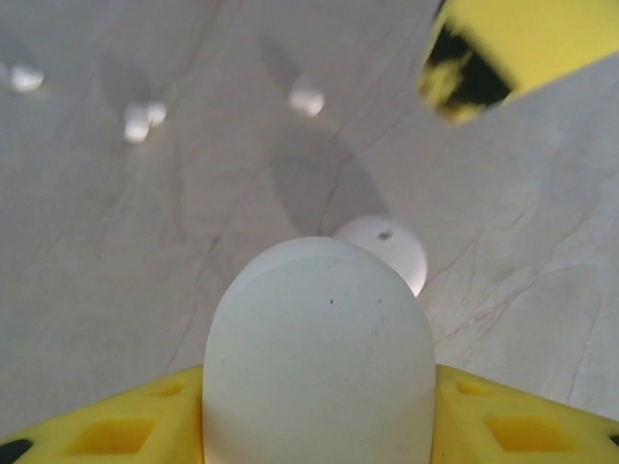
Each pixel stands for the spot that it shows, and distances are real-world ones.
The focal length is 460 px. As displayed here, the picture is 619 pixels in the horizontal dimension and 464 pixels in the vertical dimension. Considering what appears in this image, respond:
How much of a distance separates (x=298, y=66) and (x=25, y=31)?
0.180 metres

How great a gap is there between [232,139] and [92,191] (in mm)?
82

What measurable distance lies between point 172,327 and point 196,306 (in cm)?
1.5

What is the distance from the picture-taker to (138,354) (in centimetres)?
21.1

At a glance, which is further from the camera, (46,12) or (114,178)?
(46,12)

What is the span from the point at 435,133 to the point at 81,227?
0.207 metres

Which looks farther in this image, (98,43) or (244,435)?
(98,43)

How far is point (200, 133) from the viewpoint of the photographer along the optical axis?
0.870 ft

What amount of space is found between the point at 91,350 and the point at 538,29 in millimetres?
215

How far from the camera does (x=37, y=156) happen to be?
253 mm

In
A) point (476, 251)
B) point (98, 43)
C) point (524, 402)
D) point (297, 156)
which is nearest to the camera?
point (524, 402)

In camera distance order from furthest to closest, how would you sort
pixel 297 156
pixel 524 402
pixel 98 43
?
pixel 98 43
pixel 297 156
pixel 524 402

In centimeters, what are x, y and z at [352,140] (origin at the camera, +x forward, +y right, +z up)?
(26.8, 2.6, 5.5)

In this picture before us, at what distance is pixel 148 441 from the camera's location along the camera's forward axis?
0.062 m

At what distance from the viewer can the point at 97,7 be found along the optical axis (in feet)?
1.003

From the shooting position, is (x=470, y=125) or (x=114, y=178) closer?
(x=114, y=178)

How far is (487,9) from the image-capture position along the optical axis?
0.372ft

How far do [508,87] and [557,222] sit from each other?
163 millimetres

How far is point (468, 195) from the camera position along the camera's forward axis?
25.6cm

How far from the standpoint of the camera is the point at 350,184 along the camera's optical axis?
0.255m

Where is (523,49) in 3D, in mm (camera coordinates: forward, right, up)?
(115, 55, 47)

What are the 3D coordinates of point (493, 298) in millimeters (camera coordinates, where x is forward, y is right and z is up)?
(230, 94, -34)

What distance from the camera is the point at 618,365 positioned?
21.8 cm
